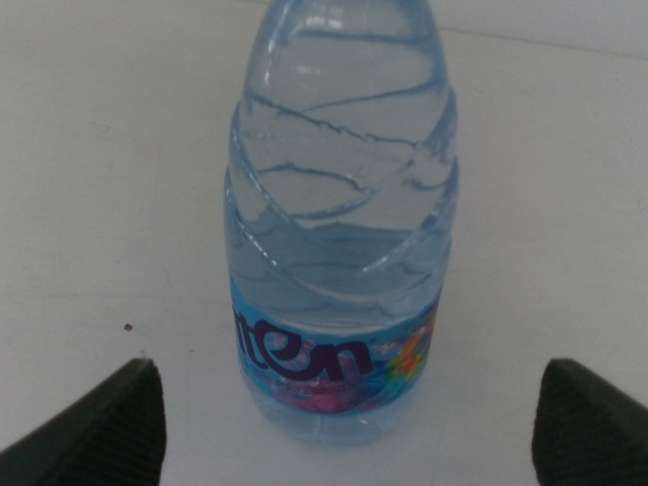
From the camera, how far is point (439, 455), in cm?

~20.6 cm

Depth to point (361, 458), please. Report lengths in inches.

~8.1 in

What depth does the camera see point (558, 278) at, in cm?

~27.3 cm

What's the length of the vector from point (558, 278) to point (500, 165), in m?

~0.089 m

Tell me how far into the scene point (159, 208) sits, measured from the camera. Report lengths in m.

~0.291 m

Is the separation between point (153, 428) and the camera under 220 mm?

yes

